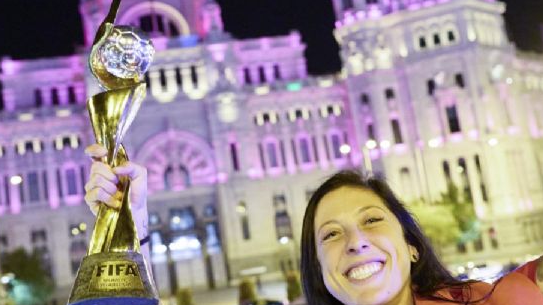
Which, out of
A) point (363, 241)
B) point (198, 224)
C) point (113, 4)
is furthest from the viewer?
point (198, 224)

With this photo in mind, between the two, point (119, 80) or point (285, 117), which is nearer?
point (119, 80)

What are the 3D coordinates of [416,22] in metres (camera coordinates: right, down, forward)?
(12.69, -11.34, 54.36)

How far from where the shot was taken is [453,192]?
140ft

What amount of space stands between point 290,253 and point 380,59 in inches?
729

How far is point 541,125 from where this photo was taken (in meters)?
58.7

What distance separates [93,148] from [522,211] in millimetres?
51223

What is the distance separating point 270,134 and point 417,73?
46.6ft

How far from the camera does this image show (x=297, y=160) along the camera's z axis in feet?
188

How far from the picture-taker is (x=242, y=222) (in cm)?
5436

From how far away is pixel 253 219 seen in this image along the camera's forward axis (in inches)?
2128

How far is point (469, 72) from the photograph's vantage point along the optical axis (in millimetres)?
51838

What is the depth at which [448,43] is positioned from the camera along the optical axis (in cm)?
5312

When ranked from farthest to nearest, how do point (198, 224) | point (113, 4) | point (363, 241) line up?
point (198, 224)
point (113, 4)
point (363, 241)

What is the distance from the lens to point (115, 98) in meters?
2.74

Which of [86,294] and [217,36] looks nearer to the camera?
[86,294]

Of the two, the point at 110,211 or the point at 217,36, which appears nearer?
the point at 110,211

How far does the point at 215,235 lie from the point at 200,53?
16.4 meters

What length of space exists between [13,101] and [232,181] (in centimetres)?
2209

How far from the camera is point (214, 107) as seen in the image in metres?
55.9

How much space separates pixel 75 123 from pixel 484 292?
5770cm

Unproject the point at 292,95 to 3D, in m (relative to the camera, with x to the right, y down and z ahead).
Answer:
(1.99, -5.23, 58.06)

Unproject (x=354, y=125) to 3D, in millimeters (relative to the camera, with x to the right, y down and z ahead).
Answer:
(7422, -2395, 55392)
